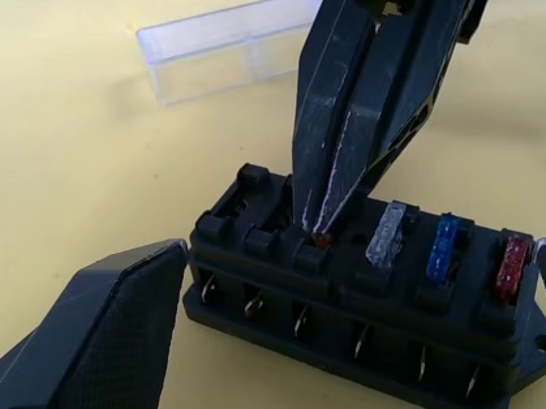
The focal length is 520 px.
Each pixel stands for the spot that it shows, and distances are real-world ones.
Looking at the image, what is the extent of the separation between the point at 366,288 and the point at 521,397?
0.181ft

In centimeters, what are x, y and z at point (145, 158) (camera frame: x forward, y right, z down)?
(21.8, -5.3, -2.0)

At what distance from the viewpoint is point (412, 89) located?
0.364 ft

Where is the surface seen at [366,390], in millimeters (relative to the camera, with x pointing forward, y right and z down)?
(142, 26, 52)

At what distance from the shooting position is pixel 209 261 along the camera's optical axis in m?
0.150

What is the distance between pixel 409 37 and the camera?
113mm

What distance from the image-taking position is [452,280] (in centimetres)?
12.7

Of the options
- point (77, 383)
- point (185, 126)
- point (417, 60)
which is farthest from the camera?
point (185, 126)

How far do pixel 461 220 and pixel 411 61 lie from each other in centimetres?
4.6

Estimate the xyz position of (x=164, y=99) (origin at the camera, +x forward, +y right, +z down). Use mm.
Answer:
(246, -51, -50)

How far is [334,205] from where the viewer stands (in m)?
0.116

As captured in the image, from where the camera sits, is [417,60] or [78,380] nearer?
[78,380]

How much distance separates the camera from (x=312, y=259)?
134 millimetres

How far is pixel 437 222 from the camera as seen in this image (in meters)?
0.140

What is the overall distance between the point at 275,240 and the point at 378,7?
0.066 m

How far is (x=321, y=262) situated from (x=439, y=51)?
0.194ft

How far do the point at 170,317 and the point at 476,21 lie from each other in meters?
0.114

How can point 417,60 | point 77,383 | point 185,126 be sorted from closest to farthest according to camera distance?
point 77,383 < point 417,60 < point 185,126

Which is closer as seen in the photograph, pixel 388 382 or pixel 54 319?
pixel 54 319

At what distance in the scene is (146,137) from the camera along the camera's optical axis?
228mm

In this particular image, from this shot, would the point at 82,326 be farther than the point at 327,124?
No

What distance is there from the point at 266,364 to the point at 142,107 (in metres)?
0.144

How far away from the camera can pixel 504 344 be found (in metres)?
0.116
